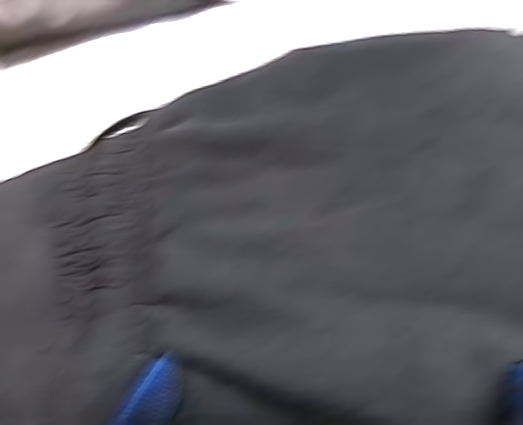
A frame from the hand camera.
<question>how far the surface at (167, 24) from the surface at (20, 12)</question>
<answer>0.200 m</answer>
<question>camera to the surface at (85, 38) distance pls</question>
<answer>0.464 m</answer>
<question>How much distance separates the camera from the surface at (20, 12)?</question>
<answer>0.440 m</answer>
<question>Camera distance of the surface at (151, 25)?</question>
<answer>0.454 m</answer>
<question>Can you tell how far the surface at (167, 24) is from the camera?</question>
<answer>0.450 m</answer>
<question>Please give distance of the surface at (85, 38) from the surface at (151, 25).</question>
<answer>0.087 m</answer>
